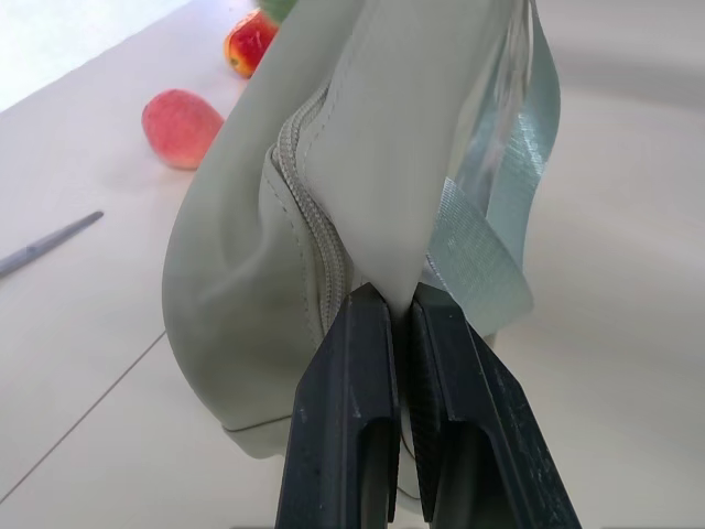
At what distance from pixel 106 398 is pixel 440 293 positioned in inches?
9.57

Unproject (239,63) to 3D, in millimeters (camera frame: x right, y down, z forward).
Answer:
(-112, -201, 431)

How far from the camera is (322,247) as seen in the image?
0.098 metres

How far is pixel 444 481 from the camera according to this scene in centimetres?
6.6

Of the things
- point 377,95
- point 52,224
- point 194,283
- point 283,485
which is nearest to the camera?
point 283,485

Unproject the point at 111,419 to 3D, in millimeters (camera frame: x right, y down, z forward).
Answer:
(-134, 86, 242)

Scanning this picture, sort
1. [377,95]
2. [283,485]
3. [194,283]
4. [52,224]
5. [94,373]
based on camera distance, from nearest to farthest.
1. [283,485]
2. [377,95]
3. [194,283]
4. [94,373]
5. [52,224]

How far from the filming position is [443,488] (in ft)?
0.217

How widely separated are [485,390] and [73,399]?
0.268m

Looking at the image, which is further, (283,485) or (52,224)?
(52,224)

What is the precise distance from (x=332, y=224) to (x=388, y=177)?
17 mm

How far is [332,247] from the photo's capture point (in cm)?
9.7

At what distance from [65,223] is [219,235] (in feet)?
1.015

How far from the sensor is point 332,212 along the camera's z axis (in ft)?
0.307

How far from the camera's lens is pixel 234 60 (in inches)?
16.95

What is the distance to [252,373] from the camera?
117 millimetres

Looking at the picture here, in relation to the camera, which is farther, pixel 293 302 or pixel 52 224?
pixel 52 224

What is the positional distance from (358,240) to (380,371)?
0.032 metres

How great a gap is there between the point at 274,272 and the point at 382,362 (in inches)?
1.83

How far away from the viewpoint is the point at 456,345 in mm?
70

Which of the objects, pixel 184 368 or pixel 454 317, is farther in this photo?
pixel 184 368

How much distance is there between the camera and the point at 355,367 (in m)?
0.066

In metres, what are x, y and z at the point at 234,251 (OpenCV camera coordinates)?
(-0.030, -0.004, 0.112)
